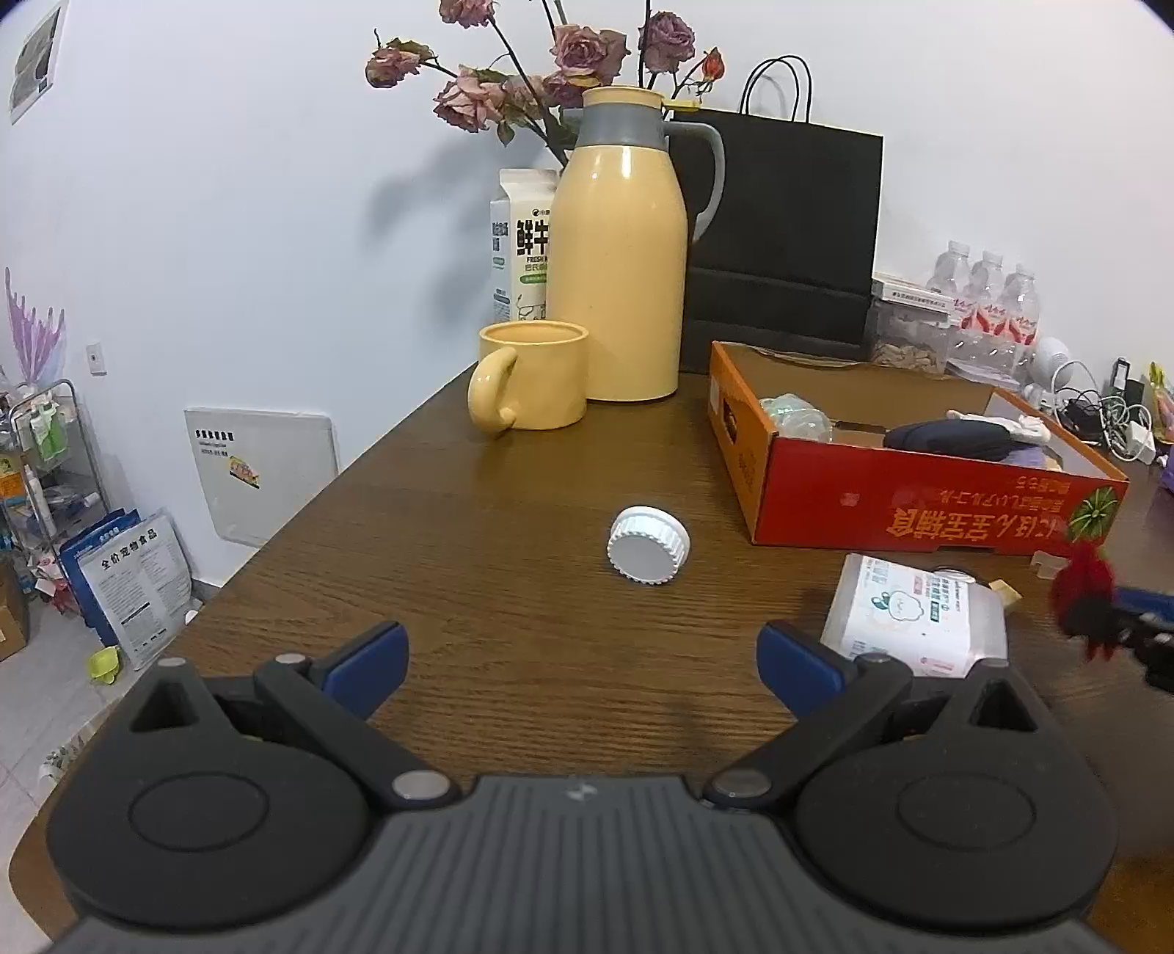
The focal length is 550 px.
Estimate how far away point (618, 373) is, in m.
0.509
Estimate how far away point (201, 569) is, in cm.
120.1
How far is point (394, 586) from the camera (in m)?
0.273
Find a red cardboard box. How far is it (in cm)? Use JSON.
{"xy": [850, 492], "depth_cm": 28.9}
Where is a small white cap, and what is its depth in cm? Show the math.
Pixel: (646, 541)
Endpoints: (610, 533), (685, 558)
Size in the image = sqrt((685 - 610)^2 + (558 - 533)^2) = 79 px
Real size ≈ 3.9 cm
Distance from the camera = focal length * real size / size in the image = 550 * 3.9 / 79 = 27.2 cm
